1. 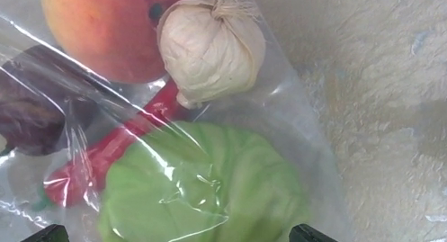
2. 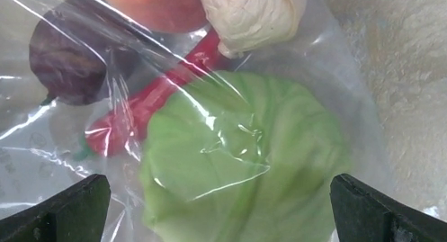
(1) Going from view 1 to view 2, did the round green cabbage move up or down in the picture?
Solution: up
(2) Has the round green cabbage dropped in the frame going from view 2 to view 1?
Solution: yes
